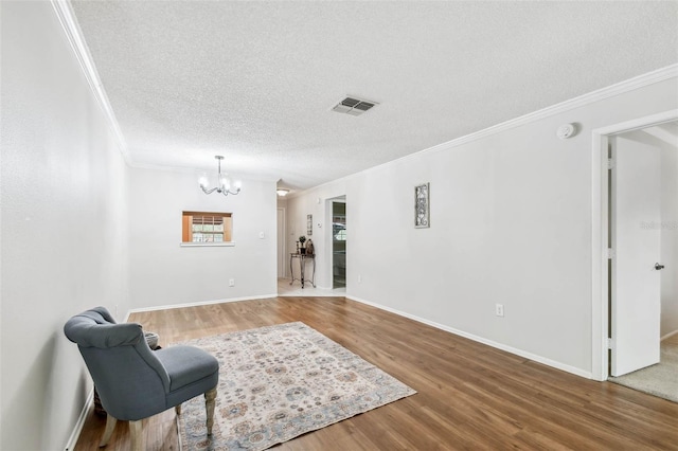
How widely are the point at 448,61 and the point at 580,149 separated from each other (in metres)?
1.57

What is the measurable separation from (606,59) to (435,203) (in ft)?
7.48

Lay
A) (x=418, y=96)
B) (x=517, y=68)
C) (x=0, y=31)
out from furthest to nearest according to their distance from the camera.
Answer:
(x=418, y=96) → (x=517, y=68) → (x=0, y=31)

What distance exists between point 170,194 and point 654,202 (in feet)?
20.8

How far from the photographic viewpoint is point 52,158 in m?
1.52

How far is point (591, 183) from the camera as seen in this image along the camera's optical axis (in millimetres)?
2633

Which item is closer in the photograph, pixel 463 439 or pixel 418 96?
pixel 463 439

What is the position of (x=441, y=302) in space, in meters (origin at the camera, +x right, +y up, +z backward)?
(1.35, -1.02, -4.05)

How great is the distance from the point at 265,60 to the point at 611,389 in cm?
363

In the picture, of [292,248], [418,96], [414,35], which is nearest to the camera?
[414,35]

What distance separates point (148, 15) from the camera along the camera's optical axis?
165 cm

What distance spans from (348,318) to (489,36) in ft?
12.5

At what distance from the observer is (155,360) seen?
5.32 ft

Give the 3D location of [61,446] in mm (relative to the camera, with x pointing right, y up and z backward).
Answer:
(-1502, -1198, -1657)

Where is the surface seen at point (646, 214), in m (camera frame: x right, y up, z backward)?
(2.81, 0.10, -2.79)

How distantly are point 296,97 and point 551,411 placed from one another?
3.08 metres

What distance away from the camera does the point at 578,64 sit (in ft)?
7.12

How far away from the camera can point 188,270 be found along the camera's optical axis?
213 inches

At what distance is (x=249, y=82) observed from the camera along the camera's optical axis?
237cm

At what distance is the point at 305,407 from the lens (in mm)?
2217

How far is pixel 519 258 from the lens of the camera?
3.17 m

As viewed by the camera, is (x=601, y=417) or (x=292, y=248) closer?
(x=601, y=417)

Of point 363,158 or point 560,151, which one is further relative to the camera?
point 363,158
